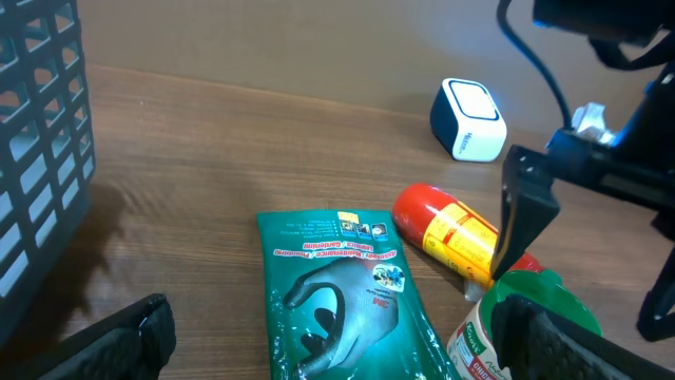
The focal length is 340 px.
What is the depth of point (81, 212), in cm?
29.1
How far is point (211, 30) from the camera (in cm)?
52.7
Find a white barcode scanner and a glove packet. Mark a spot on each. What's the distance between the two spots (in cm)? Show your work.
White barcode scanner: pixel (467, 121), depth ≈ 50.6 cm
Glove packet: pixel (350, 331), depth ≈ 24.5 cm
Difference in the image plane ≈ 27.3 cm
Depth difference = 50.6 - 24.5 = 26.1 cm
Distance = √(difference in the image plane² + depth difference²) = √(27.3² + 26.1²) = 37.8 cm
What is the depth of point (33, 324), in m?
0.223
